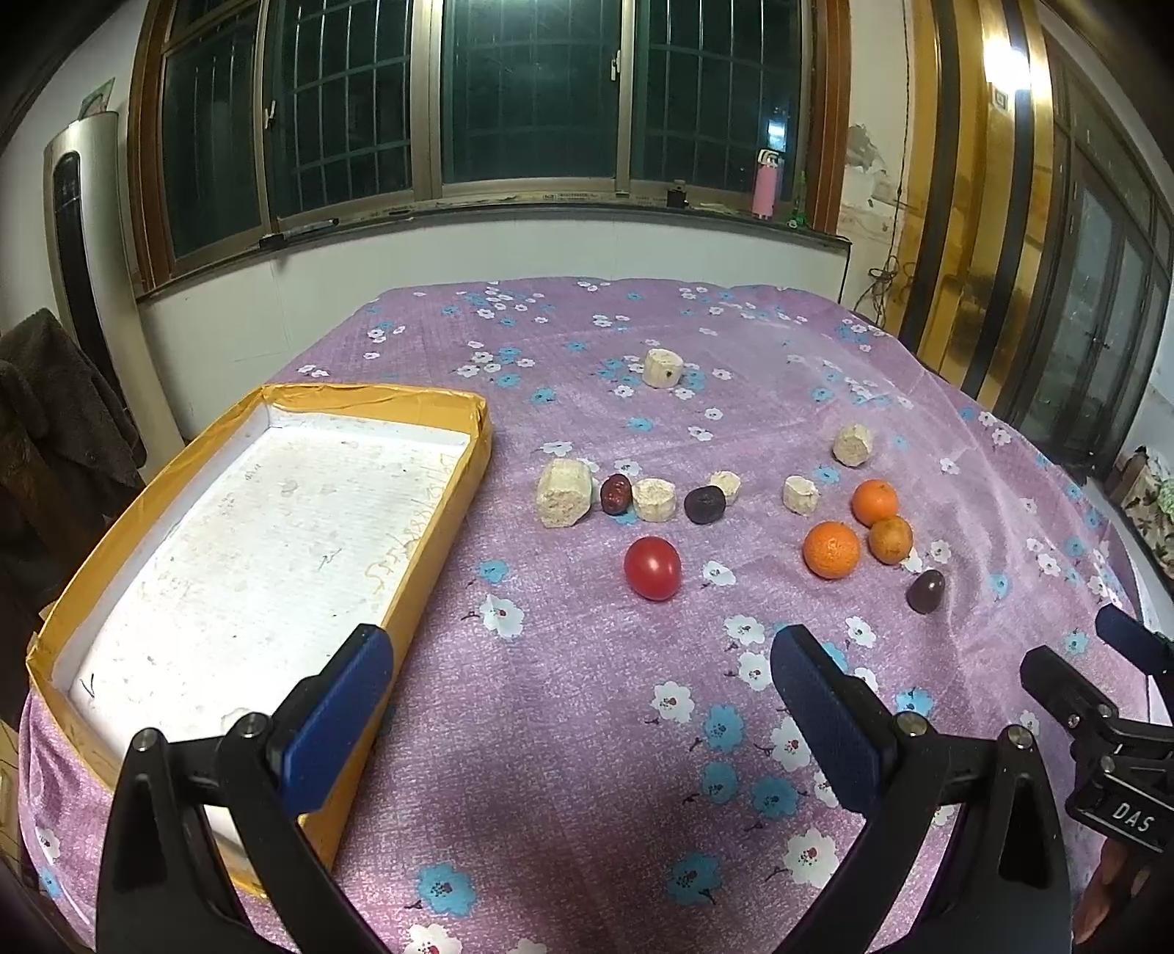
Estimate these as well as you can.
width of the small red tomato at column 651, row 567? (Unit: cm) 2.8
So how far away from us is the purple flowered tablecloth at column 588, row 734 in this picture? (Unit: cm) 16.6
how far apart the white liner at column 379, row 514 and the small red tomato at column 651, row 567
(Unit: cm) 16.7
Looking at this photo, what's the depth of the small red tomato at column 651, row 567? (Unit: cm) 21.2
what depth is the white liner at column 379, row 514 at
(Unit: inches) 10.3
